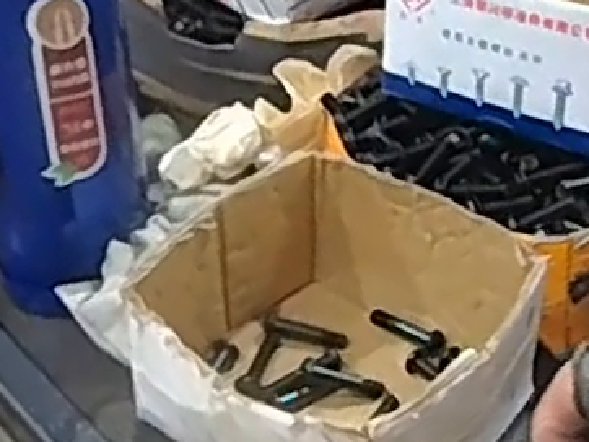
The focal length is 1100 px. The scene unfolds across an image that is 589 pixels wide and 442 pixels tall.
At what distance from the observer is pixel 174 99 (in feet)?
2.297

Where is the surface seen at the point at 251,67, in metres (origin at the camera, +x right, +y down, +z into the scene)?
(-0.024, -0.087, 0.633)

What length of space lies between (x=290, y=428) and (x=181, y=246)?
0.111 meters

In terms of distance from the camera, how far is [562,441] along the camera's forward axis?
37.9 cm

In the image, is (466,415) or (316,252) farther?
(316,252)

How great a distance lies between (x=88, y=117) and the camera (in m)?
0.500

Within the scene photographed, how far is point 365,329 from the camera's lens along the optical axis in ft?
1.740

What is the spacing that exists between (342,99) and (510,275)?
0.151 meters

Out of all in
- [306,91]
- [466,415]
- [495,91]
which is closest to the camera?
[466,415]

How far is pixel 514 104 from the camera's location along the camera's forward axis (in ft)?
1.634

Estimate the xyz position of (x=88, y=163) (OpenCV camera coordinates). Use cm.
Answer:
(-9.2, -2.6, 50.9)

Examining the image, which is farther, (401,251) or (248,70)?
(248,70)

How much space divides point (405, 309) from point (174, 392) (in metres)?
0.144

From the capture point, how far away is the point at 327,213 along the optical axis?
1.753 feet

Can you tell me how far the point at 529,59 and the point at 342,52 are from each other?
143 mm

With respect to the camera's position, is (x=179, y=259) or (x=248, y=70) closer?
(x=179, y=259)

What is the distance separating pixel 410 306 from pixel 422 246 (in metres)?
0.034

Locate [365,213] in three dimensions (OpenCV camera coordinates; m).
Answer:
(0.034, -0.003, 0.522)

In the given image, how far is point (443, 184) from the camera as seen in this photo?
0.504 metres

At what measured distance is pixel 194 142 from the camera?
0.580m

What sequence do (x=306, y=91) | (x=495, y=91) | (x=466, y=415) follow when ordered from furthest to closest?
(x=306, y=91)
(x=495, y=91)
(x=466, y=415)

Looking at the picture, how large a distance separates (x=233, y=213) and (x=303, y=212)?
4.7 cm

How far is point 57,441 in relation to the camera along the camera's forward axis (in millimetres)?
474
